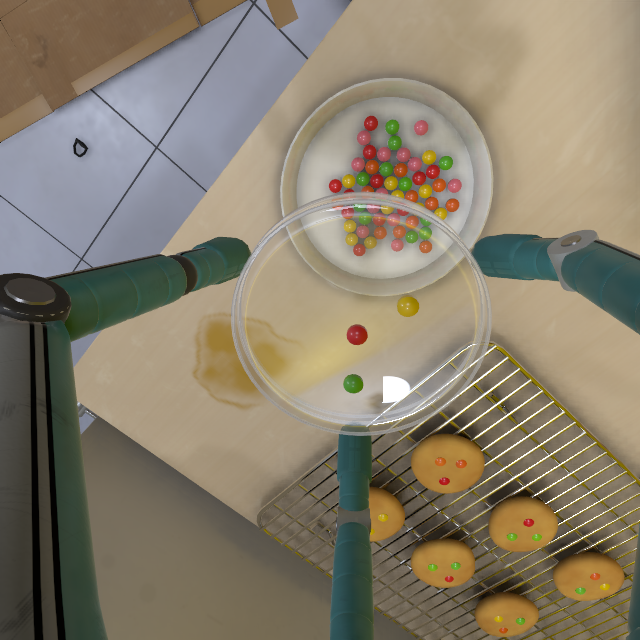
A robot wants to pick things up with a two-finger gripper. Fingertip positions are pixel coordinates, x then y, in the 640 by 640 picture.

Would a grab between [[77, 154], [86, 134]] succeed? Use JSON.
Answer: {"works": false, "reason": "finger_hits_object"}

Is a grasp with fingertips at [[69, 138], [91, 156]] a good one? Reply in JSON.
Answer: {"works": true}

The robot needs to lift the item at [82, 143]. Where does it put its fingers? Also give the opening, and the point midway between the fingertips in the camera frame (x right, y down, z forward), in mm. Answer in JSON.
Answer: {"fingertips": [[69, 139], [91, 155]], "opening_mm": 59, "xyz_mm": [-559, -403, 1004]}

